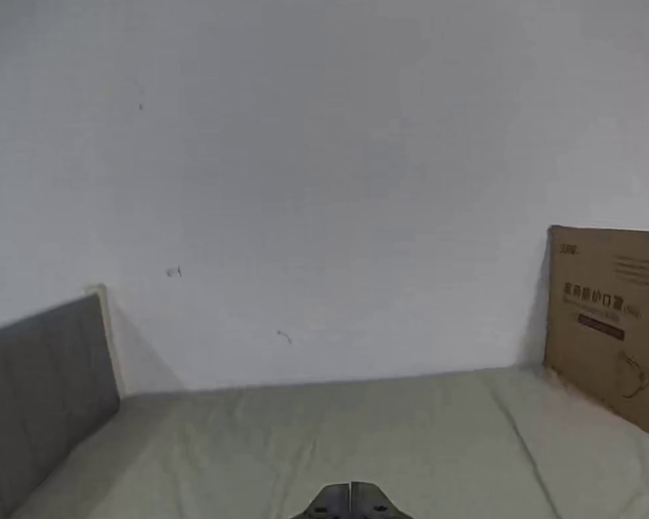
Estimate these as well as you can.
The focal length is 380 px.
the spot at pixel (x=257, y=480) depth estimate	640 millimetres
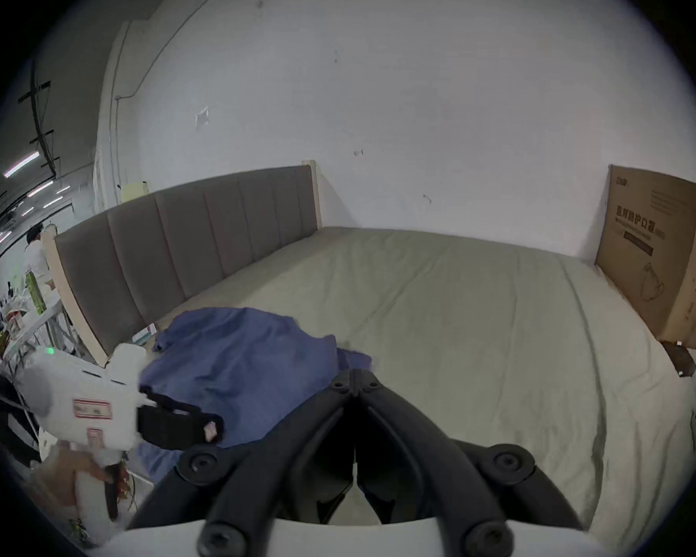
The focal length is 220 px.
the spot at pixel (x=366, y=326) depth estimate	431 millimetres
